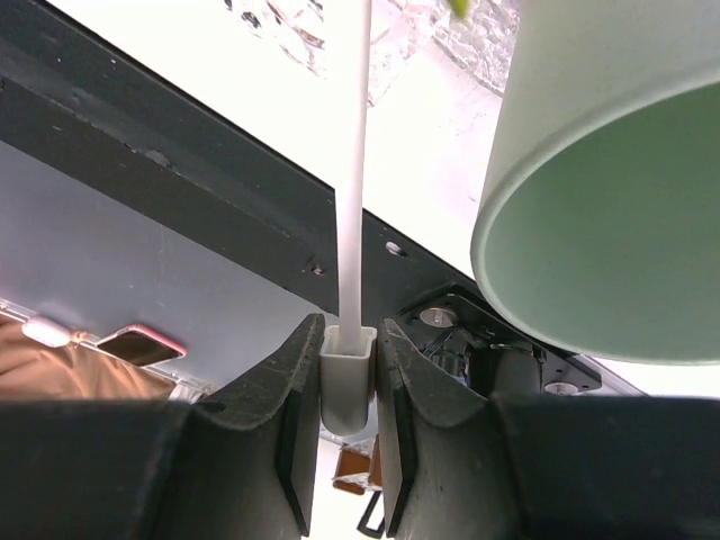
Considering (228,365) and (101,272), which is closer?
(101,272)

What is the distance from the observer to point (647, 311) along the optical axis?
0.389ft

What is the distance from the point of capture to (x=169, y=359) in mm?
604

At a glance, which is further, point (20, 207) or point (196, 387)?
point (196, 387)

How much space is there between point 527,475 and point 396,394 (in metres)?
0.053

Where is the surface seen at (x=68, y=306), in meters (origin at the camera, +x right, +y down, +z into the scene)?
(-0.363, 0.048, 0.550)

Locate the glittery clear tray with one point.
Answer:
(295, 25)

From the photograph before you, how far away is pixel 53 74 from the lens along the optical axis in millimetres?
251

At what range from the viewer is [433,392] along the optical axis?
81mm

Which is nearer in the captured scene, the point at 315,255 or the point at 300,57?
the point at 300,57

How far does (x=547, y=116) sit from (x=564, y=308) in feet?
0.202

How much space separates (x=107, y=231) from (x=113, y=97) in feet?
0.524

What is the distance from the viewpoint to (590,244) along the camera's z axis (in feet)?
0.417

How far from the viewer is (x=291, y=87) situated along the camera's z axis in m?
0.226

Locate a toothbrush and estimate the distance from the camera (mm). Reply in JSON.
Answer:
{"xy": [357, 135], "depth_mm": 99}

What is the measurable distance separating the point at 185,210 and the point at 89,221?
107 millimetres

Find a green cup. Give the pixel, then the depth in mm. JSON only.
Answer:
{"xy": [608, 236], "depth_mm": 129}

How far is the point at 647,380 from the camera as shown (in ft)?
1.310

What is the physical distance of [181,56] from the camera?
22.4 centimetres

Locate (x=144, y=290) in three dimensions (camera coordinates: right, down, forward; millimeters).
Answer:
(-224, 24, 464)
